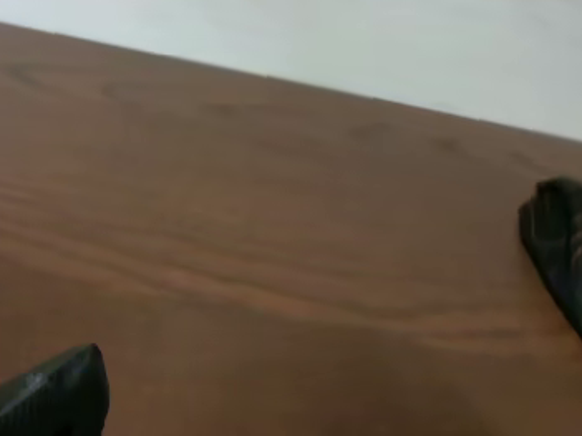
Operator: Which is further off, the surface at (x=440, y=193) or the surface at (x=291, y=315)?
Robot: surface at (x=440, y=193)
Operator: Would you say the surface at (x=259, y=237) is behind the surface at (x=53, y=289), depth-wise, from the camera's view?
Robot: yes
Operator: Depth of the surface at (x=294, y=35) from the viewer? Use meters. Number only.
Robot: 0.566
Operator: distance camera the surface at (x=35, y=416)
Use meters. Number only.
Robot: 0.084
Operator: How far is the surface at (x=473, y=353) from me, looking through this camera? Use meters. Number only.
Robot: 0.314
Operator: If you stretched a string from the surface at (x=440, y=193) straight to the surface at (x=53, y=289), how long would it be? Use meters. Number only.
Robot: 0.297
